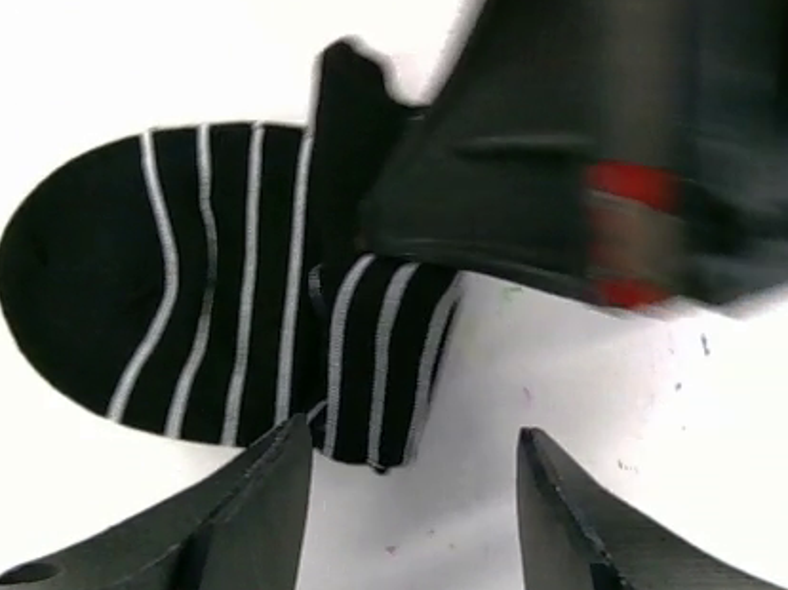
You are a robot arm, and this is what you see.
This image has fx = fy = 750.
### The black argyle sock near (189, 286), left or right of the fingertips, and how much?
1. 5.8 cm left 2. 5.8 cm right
1.

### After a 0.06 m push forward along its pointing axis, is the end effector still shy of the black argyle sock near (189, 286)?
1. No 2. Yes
1.

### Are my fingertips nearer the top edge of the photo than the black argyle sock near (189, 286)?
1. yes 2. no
2.

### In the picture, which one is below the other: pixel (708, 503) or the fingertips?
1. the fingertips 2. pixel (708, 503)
2.

